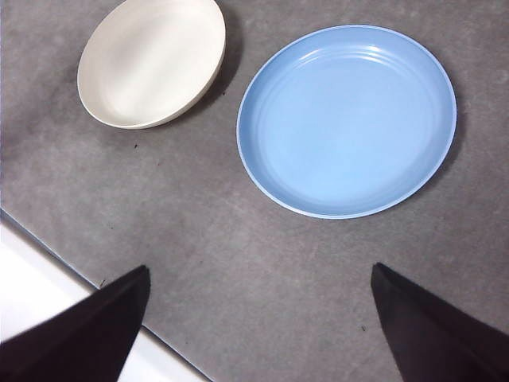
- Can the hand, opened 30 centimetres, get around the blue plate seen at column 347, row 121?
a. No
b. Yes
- b
